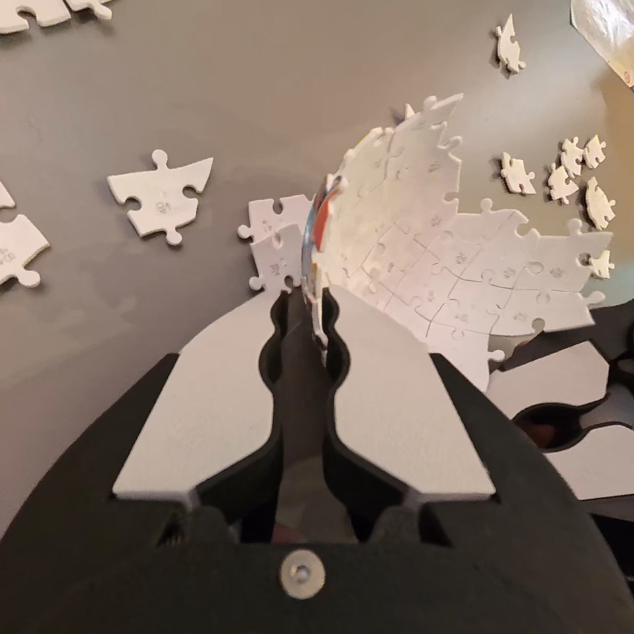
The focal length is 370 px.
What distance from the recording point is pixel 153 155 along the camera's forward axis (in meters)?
0.138

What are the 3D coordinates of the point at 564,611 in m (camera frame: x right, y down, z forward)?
(0.033, 0.039, 0.049)

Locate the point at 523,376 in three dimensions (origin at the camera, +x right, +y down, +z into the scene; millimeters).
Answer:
(93, 27, 169)

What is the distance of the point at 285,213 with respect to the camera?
0.551 ft

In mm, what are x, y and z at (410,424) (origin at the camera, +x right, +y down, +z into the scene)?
(19, 22, 75)

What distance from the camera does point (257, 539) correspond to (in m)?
0.147

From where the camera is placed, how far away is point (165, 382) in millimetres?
83

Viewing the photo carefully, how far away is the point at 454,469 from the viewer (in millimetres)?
67

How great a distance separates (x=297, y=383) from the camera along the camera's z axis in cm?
16.4

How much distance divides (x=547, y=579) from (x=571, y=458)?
0.392 ft

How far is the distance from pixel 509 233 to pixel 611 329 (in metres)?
0.067

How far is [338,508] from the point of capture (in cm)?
16.9

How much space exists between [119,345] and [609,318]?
210mm

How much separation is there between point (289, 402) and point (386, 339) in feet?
0.250

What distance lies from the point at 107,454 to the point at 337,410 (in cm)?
4.6

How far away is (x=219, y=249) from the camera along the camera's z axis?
0.498 feet

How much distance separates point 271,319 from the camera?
106 mm

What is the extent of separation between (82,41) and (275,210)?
0.092m
